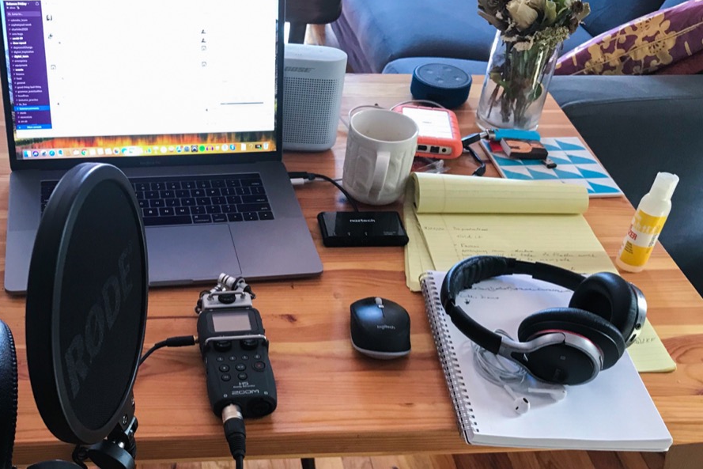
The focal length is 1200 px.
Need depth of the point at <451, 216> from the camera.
around 113 cm
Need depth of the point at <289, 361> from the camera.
around 94 cm
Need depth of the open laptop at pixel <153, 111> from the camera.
around 113 cm
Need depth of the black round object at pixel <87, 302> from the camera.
around 63 cm
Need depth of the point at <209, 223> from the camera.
around 109 cm
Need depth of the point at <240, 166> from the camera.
around 117 cm
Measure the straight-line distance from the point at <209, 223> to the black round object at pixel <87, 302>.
around 47 cm
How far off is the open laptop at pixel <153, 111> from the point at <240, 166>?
around 10 cm
